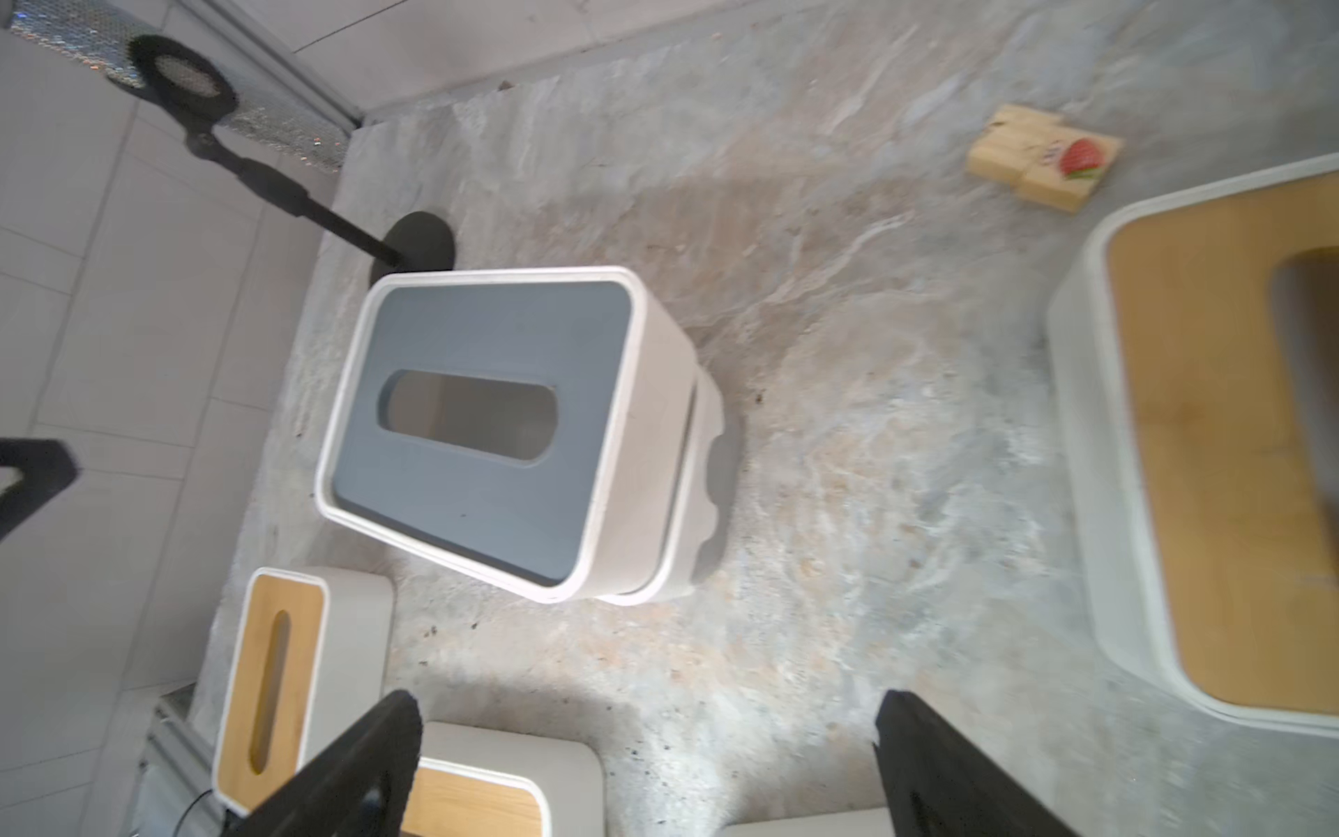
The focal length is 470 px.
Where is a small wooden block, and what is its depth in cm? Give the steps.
Position in the image: (1043, 187)
Edge pixels: (1043, 152), (1096, 185)
Span in pixels = √((1096 - 1043)² + (185 - 152)²) = 62 px
Physical span ≈ 3.1 cm
Distance = focal length × physical span / span in pixels = 470 × 3.1 / 62 = 23.5 cm
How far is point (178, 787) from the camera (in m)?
0.535
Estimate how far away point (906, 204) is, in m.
0.289
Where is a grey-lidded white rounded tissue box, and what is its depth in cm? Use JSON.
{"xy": [532, 448], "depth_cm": 19.7}
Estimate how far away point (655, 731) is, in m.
0.303
